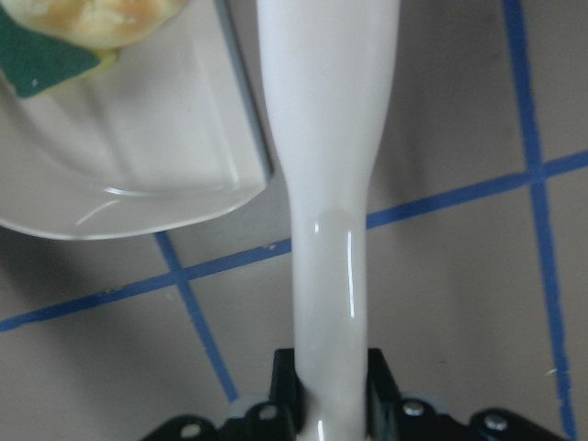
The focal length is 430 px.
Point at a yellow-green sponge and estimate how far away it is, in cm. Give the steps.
Pixel: (38, 62)
Edges: (33, 96), (55, 39)
Apparent size = √((55 - 33)² + (96 - 39)²) = 61 px
Actual size ≈ 3.5 cm
Distance = focal length × actual size / apparent size = 430 × 3.5 / 61 = 24.7 cm
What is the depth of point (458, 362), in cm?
30.5
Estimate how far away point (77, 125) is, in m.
0.267
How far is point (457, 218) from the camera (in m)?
0.268
